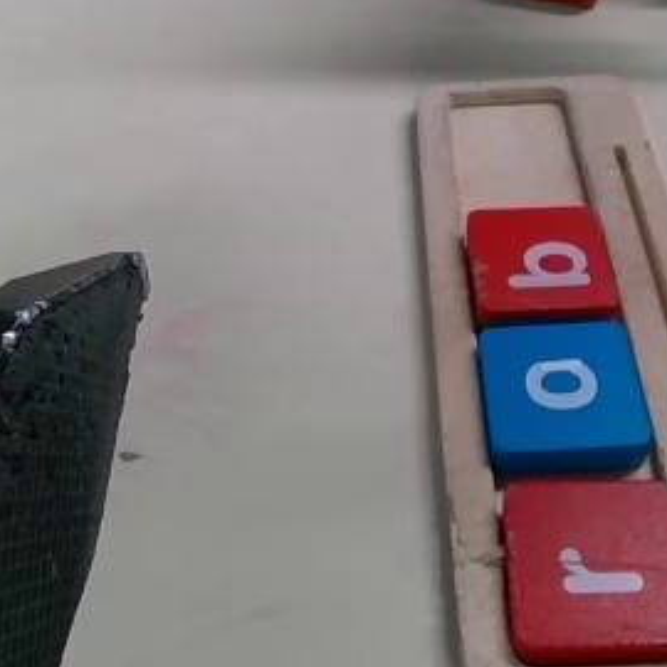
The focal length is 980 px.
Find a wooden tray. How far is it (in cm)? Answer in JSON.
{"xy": [542, 142], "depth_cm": 26.3}
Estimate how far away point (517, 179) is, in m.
0.252
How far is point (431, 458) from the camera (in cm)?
19.6
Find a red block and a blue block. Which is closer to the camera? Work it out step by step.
Red block: pixel (596, 559), depth ~ 16.9 cm
Blue block: pixel (564, 389), depth ~ 19.5 cm
Compare the depths: 16.9 < 19.5
Closer to the camera: red block
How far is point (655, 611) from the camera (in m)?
0.163
